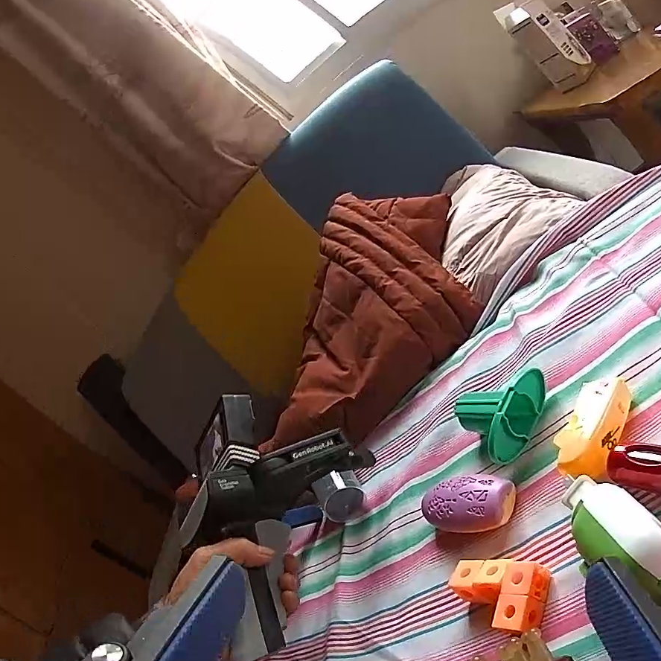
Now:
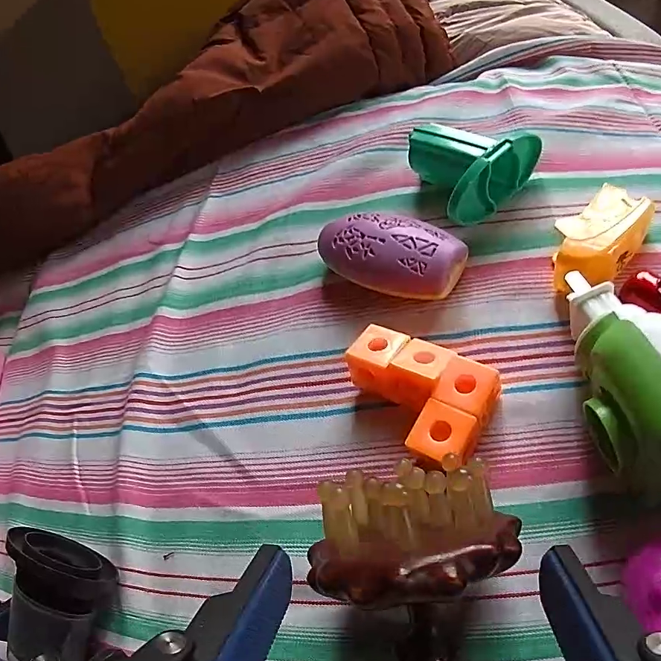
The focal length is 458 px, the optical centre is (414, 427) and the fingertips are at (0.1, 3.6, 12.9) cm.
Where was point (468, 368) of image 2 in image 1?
[518, 567]
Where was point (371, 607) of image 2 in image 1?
out of view
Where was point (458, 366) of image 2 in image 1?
[512, 568]
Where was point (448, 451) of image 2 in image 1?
[514, 623]
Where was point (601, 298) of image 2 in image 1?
[579, 490]
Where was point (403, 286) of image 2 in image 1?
[478, 525]
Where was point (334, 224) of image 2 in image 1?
[427, 496]
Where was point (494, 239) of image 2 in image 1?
[532, 462]
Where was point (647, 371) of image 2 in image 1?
[595, 539]
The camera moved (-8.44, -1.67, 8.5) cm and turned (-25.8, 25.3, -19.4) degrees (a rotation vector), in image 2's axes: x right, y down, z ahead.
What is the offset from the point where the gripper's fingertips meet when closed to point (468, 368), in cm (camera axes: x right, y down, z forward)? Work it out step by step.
Match in image 1: (518, 567)
Lens distortion: small
With the camera's turn undone = (518, 567) rotated by (25.8, -25.3, 19.4) degrees = (296, 348)
Parallax in x = 296 - 468 = -172 px
Pixels from centre = 296 - 414 = -118 px
Depth = (focal length * move right - pixels from centre * move ahead) / parallax = (458 * (-8.44) - (-118) * 8.5) / (-172) = (-3865.52 - (-1003)) / (-172) = -2862.52 / (-172) = 16.6 cm
Right of the camera = (x - centre x) * depth / focal length = (468 - 414) * 16.6 / 458 = 2.0 cm
Down from the camera = (y - centre y) * depth / focal length = (368 - 427) * 16.6 / 458 = -2.1 cm
Offset = (right, down, depth) - fingertips = (2.0, -2.1, 16.6) - (0.1, 3.6, 12.9) = (1.9, -5.7, 3.7) cm
If I closed now, would that point be between the fingertips? no
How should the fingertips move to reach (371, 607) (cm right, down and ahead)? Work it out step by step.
Match in image 1: out of view, so can't triangulate
Depth by eye ~ 12.7 cm
Right of the camera ~ -1.2 cm
Down from the camera ~ 5.3 cm
Offset = (right, down, depth) - fingertips = (-1.2, 5.3, 12.7) - (0.1, 3.6, 12.9) = (-1.3, 1.7, -0.2) cm
If I closed now, would that point be between the fingertips? maybe
